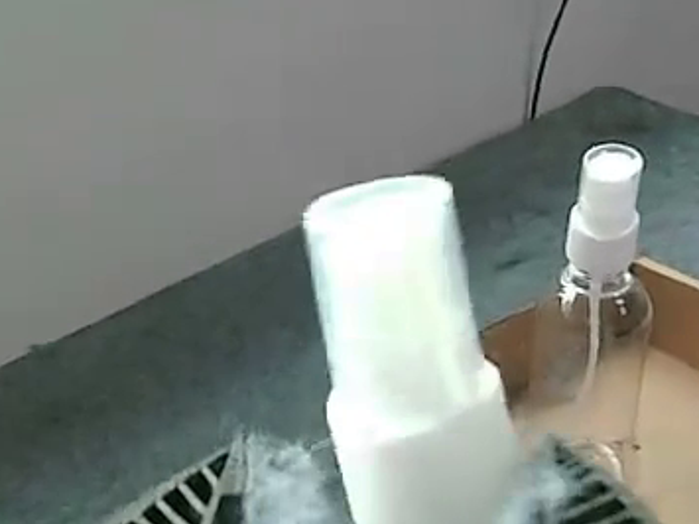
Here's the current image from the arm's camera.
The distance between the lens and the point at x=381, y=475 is 10 cm.
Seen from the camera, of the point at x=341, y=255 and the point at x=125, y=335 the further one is the point at x=125, y=335.
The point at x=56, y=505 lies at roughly 36 cm from the camera.
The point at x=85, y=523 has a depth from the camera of 35 cm.
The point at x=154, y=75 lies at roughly 48 cm from the camera.
